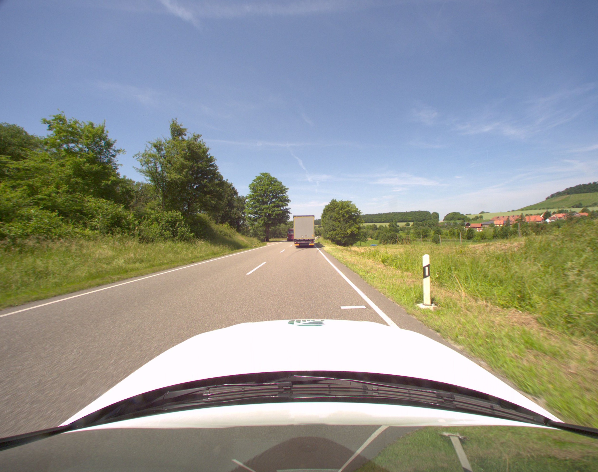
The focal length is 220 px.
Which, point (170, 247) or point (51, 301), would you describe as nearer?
point (51, 301)

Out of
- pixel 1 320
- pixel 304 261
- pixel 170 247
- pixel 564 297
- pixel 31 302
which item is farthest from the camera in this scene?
pixel 170 247

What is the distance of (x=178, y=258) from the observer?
15.3 meters

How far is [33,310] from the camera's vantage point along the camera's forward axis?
4.76m

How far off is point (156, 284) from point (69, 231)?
893 cm

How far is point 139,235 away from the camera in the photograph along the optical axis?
16669mm

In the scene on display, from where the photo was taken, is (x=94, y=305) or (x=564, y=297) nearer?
(x=564, y=297)

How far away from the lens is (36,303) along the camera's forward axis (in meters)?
5.29

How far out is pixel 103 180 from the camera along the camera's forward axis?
19337 mm

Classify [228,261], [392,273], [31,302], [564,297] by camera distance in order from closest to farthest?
[564,297], [31,302], [392,273], [228,261]

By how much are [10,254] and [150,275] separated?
16.6ft

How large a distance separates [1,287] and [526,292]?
13171mm

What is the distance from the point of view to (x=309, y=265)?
11216 mm

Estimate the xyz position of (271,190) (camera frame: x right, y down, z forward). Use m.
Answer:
(-8.18, -11.39, 58.29)

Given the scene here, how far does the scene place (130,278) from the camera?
8.39 metres

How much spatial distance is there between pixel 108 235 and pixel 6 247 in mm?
5958

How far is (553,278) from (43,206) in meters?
23.3

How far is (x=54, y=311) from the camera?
4718mm

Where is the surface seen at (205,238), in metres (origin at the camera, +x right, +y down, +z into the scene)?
(-12.13, 0.51, 27.72)

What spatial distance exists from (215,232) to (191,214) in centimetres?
508

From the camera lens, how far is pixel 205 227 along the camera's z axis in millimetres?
34085

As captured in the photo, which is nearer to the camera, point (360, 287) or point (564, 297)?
point (564, 297)

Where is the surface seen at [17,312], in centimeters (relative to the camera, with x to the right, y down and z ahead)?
(-595, 160, 467)
